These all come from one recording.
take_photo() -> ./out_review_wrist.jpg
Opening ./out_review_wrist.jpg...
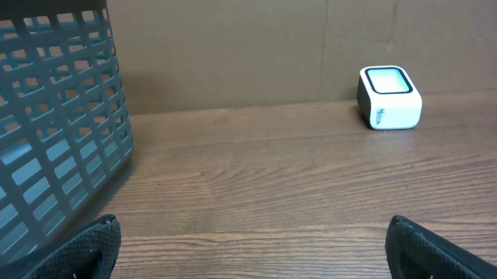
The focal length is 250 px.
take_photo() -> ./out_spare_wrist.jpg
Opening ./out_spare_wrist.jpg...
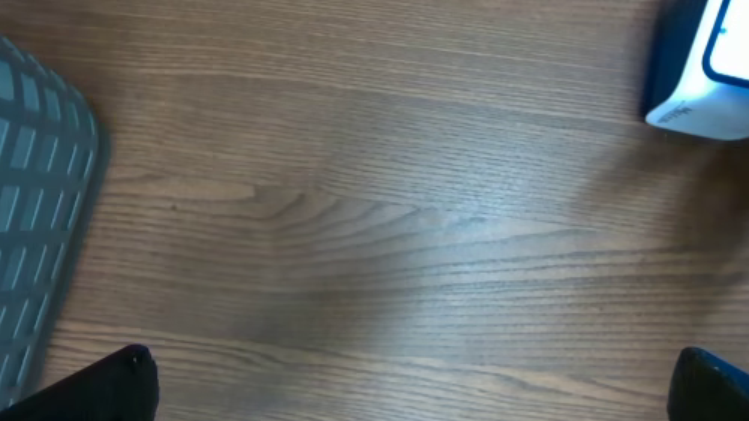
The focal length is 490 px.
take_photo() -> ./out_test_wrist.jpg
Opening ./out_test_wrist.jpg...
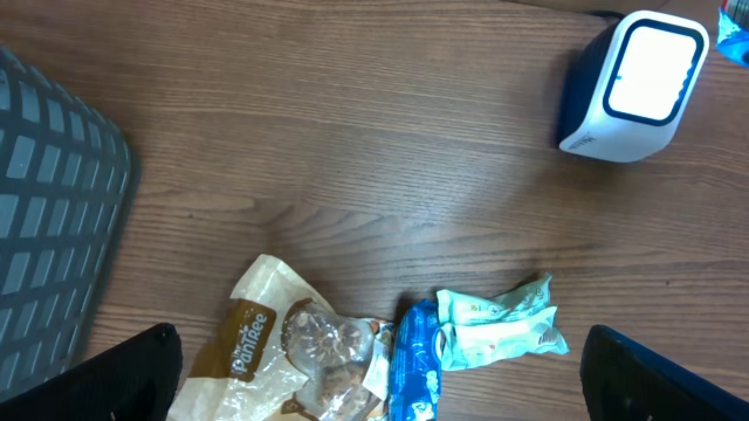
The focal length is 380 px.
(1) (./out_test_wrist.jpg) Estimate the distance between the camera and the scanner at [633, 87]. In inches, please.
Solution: 13.5
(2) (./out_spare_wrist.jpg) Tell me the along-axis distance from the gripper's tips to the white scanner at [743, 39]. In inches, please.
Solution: 11.3
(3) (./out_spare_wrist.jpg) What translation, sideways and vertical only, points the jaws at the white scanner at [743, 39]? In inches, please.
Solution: 9.4 to the right, then 1.0 up
